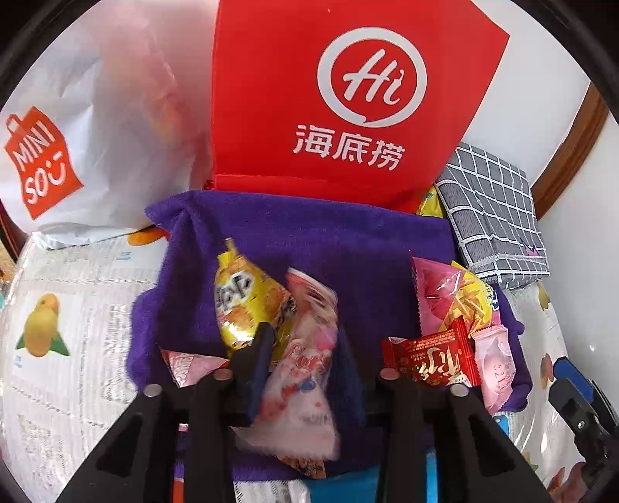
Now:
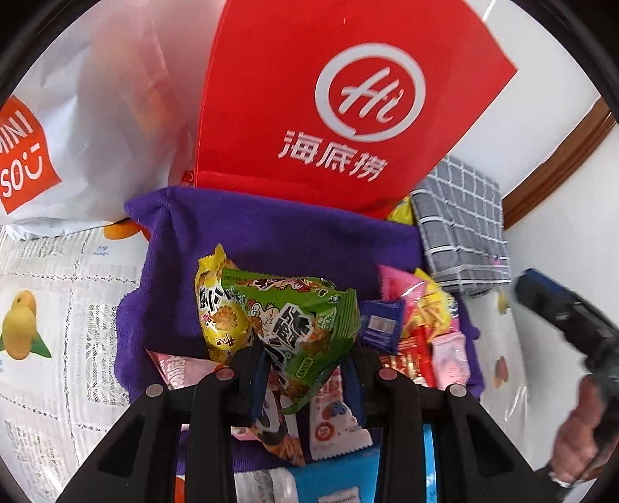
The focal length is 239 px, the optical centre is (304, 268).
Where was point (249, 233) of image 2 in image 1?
[272, 233]
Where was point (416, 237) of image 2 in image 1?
[447, 229]
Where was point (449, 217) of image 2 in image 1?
[479, 206]
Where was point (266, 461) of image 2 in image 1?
[279, 470]
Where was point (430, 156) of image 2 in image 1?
[446, 138]
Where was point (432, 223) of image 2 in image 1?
[462, 213]
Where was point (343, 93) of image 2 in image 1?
[345, 79]
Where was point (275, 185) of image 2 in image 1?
[295, 183]
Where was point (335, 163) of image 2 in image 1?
[351, 154]
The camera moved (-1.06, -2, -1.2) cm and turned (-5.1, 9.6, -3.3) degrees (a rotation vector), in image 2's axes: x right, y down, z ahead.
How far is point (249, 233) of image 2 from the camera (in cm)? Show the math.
In image 1: (272, 233)
Lens distortion: small
Without the rotation = (272, 233) rotated by (5.1, -9.6, 3.3) degrees = (232, 206)
Shift in y = 206 - 233 = -27 px
Pixels from centre = 206 - 268 = -62 px
Depth = (focal length * move down - pixels from centre * move ahead) / shift = (239 * (-2) - (-62) * (-1.2)) / (-27) = (-478 - 74.4) / (-27) = -552.4 / (-27) = 20.5 cm
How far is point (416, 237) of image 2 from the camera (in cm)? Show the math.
In image 1: (447, 229)
Lens distortion: too large to triangulate
Depth by eye ≈ 26.6 cm
